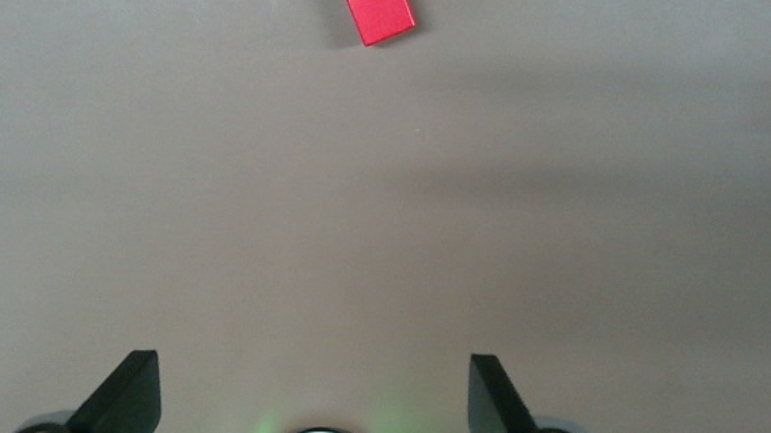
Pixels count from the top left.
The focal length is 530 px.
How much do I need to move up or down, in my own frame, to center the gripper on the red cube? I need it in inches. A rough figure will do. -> The end-effector-frame vertical offset from the gripper line to the red cube comes out to 8 inches up.
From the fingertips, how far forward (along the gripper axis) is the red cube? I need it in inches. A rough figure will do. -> Ignoring sideways offset, the red cube is ahead of the fingertips along the gripper's axis by 13 inches.
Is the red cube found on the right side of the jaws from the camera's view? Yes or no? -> yes
